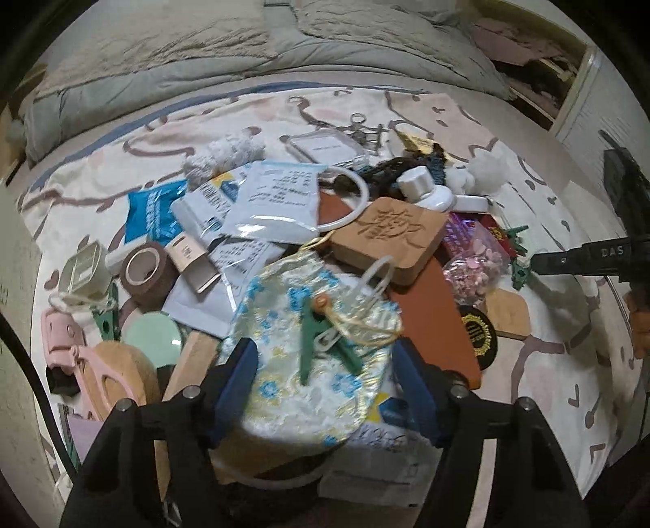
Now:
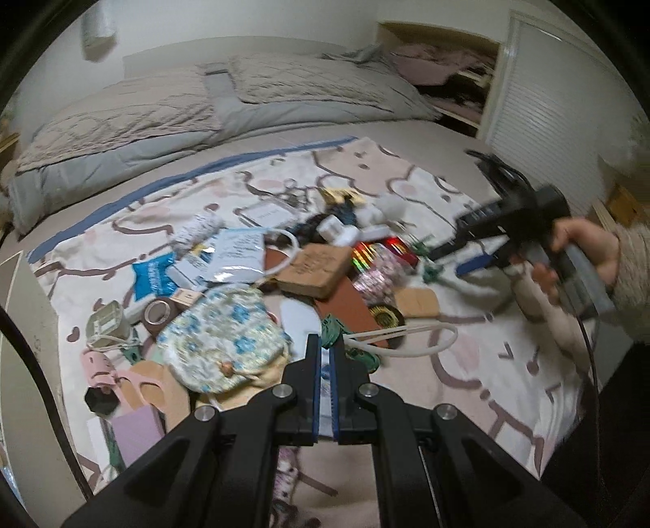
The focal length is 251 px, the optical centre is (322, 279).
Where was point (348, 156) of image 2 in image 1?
[424, 108]
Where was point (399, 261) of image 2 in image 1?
[499, 251]
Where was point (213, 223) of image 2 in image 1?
[248, 146]
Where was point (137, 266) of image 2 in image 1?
[135, 196]
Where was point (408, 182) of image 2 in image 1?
[491, 154]
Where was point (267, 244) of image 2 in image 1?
[322, 186]
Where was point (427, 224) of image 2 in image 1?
[516, 210]
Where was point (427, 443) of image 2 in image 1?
on the gripper
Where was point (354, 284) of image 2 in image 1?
[444, 272]
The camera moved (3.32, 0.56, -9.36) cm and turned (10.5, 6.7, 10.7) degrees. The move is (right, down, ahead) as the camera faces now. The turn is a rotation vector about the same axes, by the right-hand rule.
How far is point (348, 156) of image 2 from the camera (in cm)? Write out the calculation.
Match in image 1: (424, 108)
Lens distortion: too large to triangulate
Depth ≈ 54.8 cm
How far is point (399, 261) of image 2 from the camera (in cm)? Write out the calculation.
Match in image 1: (499, 251)
Lens distortion: too large to triangulate
Depth ≈ 28.1 cm
